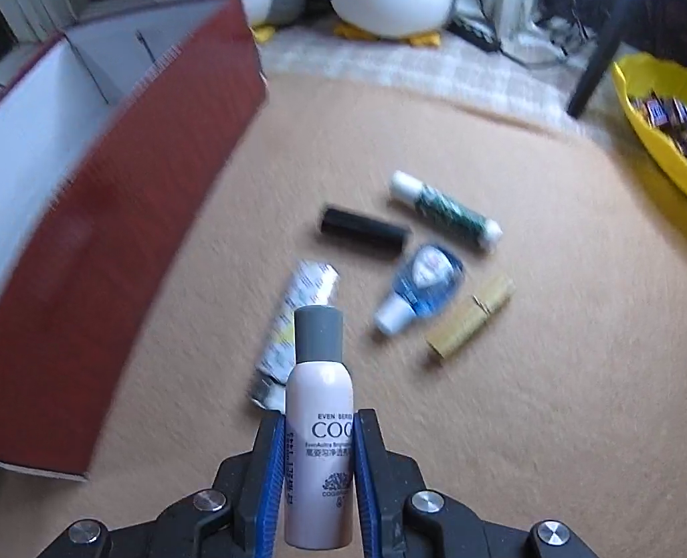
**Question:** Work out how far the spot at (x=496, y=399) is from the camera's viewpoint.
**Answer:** About 0.193m.

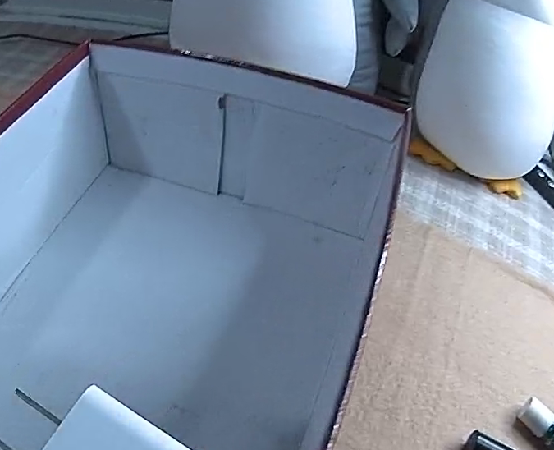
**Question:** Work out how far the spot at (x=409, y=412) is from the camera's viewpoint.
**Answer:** About 0.253m.

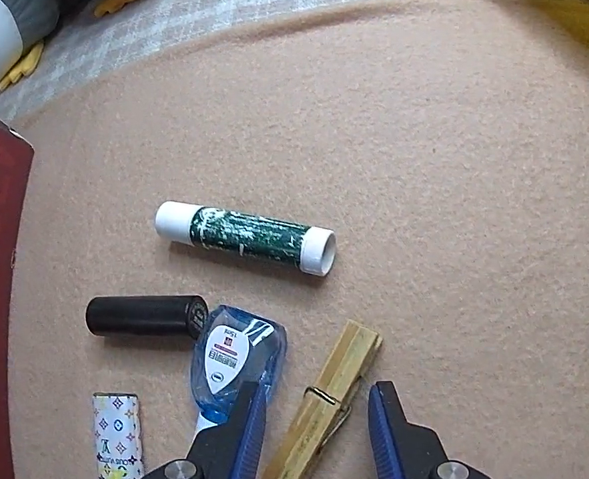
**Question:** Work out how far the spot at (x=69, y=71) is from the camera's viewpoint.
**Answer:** About 0.254m.

